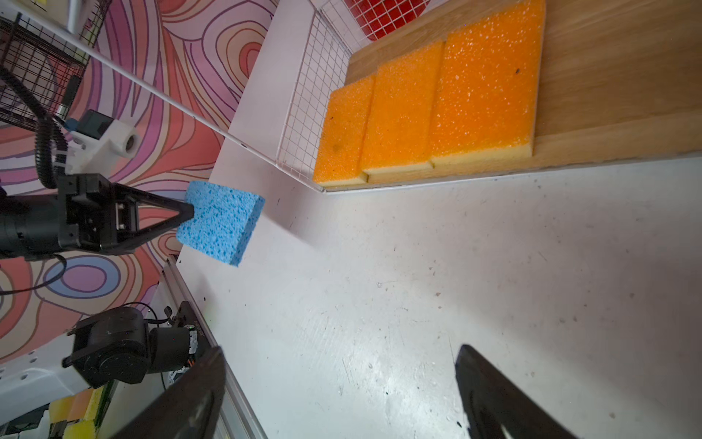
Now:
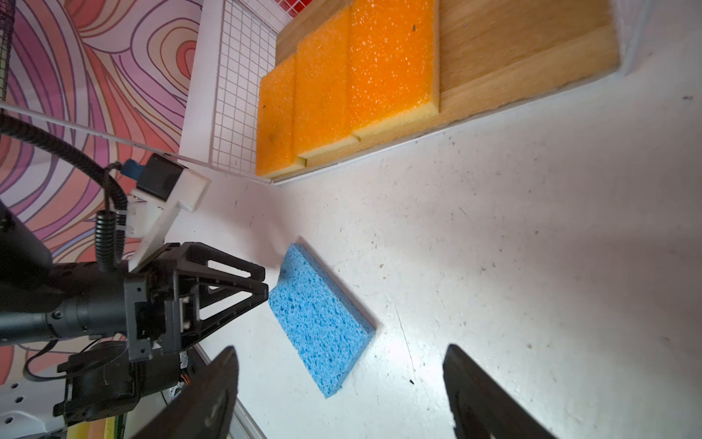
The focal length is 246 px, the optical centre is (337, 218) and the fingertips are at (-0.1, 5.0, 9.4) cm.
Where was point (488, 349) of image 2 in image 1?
[558, 407]
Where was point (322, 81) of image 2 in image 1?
[403, 104]
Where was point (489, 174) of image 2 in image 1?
[579, 225]
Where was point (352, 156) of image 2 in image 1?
[421, 181]
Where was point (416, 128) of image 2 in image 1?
[502, 166]
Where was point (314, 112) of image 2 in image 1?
[390, 132]
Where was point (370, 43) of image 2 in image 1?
[463, 78]
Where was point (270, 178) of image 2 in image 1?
[324, 186]
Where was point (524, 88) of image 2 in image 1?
[637, 148]
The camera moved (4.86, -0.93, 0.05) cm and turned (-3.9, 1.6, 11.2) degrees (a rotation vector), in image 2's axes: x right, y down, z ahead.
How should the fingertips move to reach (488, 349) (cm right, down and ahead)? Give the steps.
Match in image 1: (558, 407)
Lens distortion: small
Corrected for the turn = (558, 407) rotated by (3.9, -1.6, -11.2) degrees = (566, 336)
Parallax in x = 566 - 488 = 78 px
Pixels from centre = 566 - 337 = 229 px
Depth = (focal length * move right - pixels from centre * move ahead) / parallax = (246 * 4.86 - 229 * 0.05) / 78 = (1195.56 - 11.45) / 78 = 1184.11 / 78 = 15.2 cm
Right of the camera ≈ 9.3 cm
Down from the camera ≈ 7.6 cm
From the fingertips = (right, down, depth) - fingertips = (9.3, 7.6, 15.2) - (-0.1, 5.0, 9.4) = (9.4, 2.6, 5.8) cm
Between the fingers? no
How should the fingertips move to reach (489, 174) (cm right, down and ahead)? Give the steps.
Match in image 1: (579, 225)
Lens distortion: small
Corrected for the turn = (579, 225) rotated by (3.9, -1.6, -11.2) degrees = (563, 163)
Parallax in x = 563 - 489 = 74 px
Pixels from centre = 563 - 337 = 226 px
Depth = (focal length * move right - pixels from centre * move ahead) / parallax = (246 * 4.86 - 226 * 0.05) / 74 = (1195.56 - 11.3) / 74 = 1184.26 / 74 = 16.0 cm
Right of the camera ≈ 9.9 cm
Down from the camera ≈ -2.7 cm
From the fingertips = (right, down, depth) - fingertips = (9.9, -2.7, 16.0) - (-0.1, 5.0, 9.4) = (10.0, -7.7, 6.6) cm
Between the fingers? no
